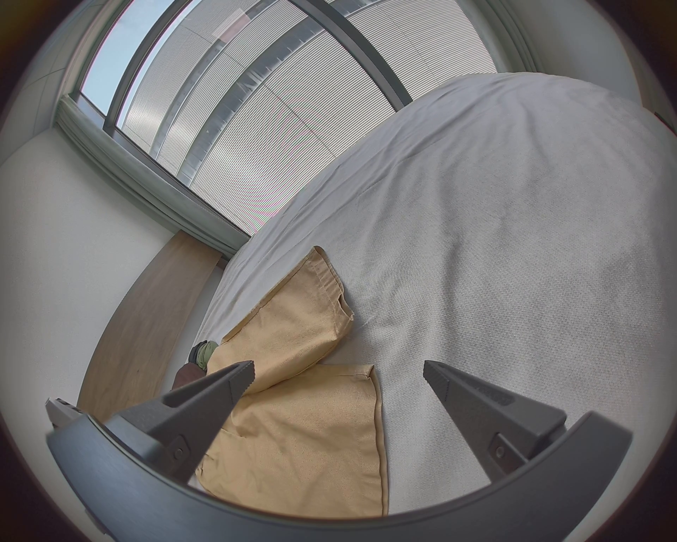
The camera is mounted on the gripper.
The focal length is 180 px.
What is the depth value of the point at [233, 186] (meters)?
1.082 m

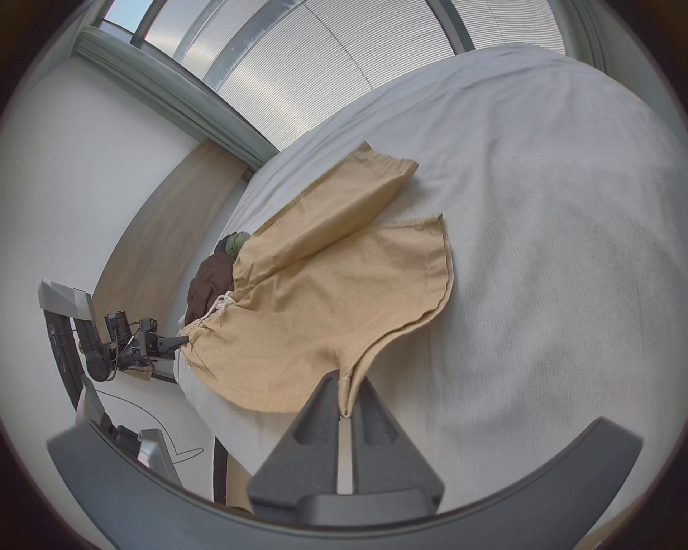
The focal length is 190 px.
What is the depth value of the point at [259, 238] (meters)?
0.449 m

